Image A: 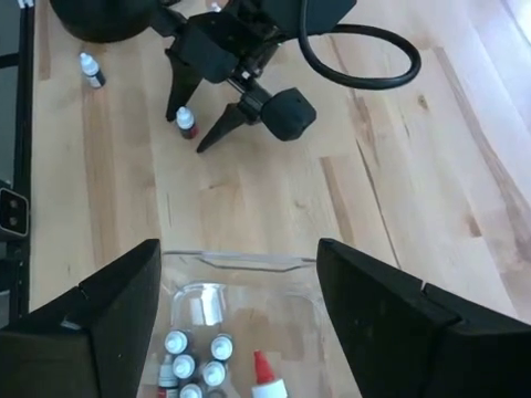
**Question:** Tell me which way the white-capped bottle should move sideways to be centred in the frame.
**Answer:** right

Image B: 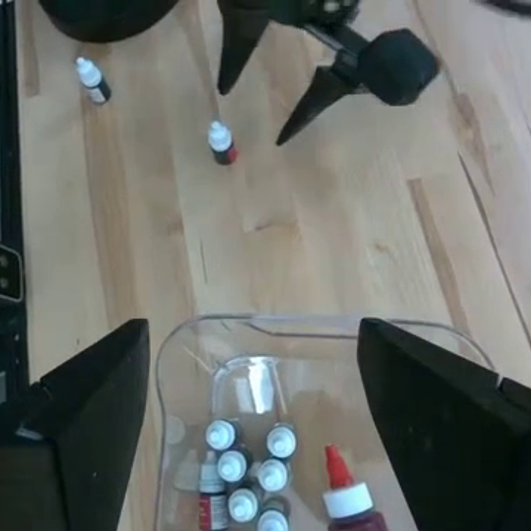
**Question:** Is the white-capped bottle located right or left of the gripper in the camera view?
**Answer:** left

